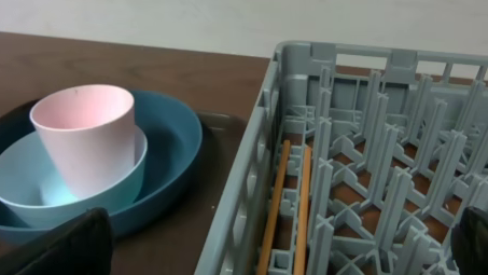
Horizontally, the gripper falls on this side of the bowl at (28, 187) in the photo: right
The correct sideways move for the gripper to line up with the pink cup is to the left.
The pink cup is the target; the vertical direction the bowl at (28, 187) needs to travel in the image is up.
